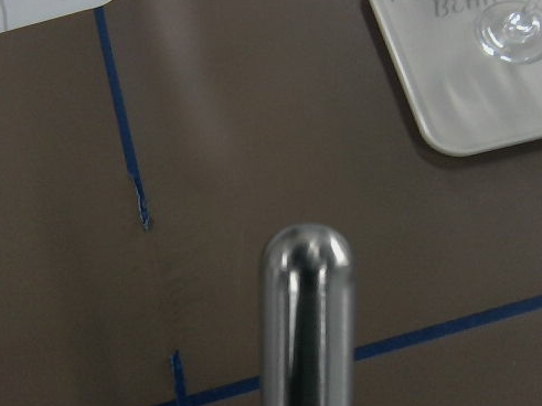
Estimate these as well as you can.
(1) Looking at this photo, what's the depth of pixel [522, 394], in centimeters?
Solution: 37.8
(2) What's the depth to pixel [305, 215], in centimeters?
Solution: 43.6
(3) What is the distance between the camera and pixel [378, 341], in centimeters?
Solution: 39.8
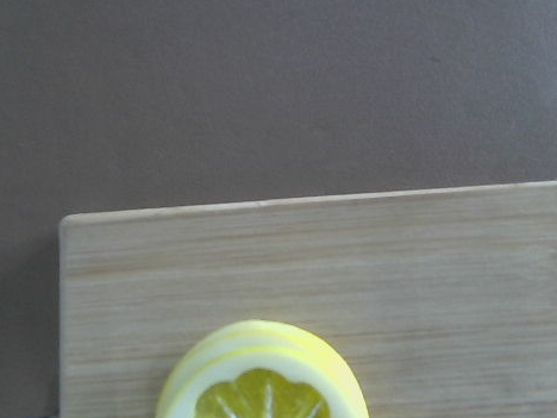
(4) Looking at this photo, what's the depth of pixel [157, 30], in centimeters?
Solution: 19.7
(5) What's the depth to pixel [327, 81], in centimeters?
Solution: 19.6
(6) What is the distance between the camera and pixel [289, 192], in centimeters?
Solution: 19.1
